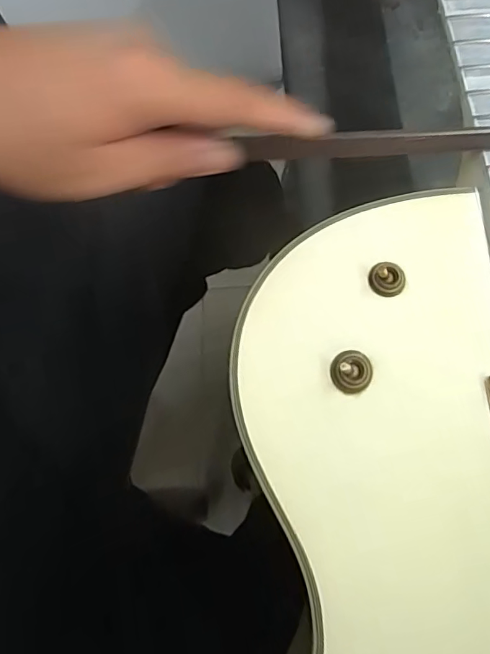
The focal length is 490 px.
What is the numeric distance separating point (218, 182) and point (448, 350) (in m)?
0.395

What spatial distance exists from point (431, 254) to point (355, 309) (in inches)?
1.89

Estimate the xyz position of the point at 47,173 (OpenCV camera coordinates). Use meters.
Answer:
(-0.079, -0.065, 0.202)

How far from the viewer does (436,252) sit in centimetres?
22.7

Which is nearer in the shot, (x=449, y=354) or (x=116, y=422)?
(x=449, y=354)

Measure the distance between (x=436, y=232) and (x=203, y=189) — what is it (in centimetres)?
37.3

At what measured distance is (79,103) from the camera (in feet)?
0.608

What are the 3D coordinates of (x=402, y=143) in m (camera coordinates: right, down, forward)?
(0.080, -0.093, 0.224)

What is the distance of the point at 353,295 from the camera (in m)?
0.225

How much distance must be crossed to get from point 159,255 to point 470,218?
41.6 cm

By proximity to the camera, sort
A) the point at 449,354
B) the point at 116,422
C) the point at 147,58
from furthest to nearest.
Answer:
the point at 116,422 → the point at 449,354 → the point at 147,58

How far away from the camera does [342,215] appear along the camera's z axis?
0.232m

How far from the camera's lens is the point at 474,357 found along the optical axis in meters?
0.214

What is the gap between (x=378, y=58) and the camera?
1.235 feet

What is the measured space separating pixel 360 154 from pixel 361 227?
38 millimetres

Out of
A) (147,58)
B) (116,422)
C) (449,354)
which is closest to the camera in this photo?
(147,58)

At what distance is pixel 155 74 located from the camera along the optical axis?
0.592ft

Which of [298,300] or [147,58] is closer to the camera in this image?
[147,58]

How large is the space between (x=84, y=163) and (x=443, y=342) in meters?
0.173

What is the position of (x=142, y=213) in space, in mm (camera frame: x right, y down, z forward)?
(-114, -134, 559)

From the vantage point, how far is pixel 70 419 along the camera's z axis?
56.4 centimetres

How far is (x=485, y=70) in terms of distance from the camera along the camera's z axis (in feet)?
0.779
